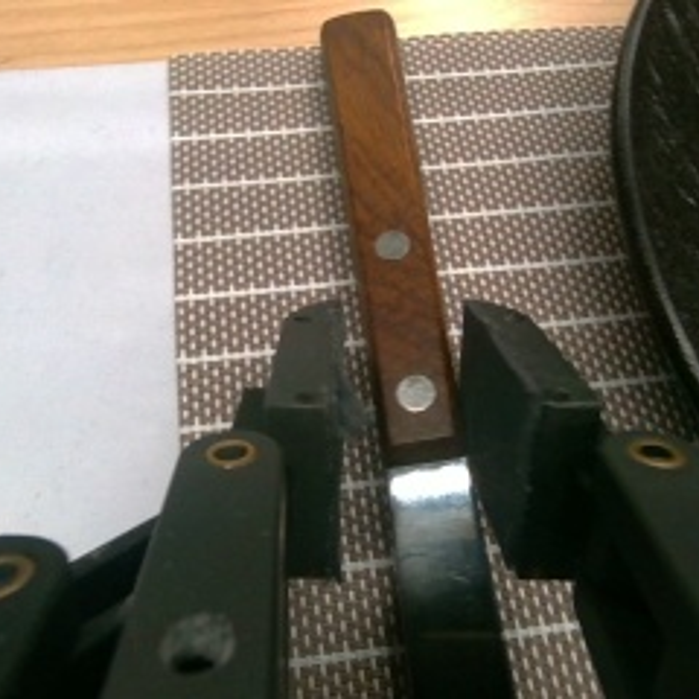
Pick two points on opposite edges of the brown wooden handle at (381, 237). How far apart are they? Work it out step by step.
Physical span ~ 1.2 cm
Opposite edges: (354, 242), (429, 231)
Apparent span = sqrt((429 - 354)**2 + (242 - 231)**2) = 76 px
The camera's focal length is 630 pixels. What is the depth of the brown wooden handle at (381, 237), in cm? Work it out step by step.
Depth = focal length * physical span / apparent span = 630 * 1.2 / 76 = 9.9 cm
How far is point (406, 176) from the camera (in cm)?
10.7
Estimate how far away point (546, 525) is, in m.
0.07
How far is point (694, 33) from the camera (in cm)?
11.9
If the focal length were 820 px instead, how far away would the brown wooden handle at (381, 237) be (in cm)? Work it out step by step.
Depth = focal length * physical span / apparent span = 820 * 1.2 / 76 = 12.9 cm
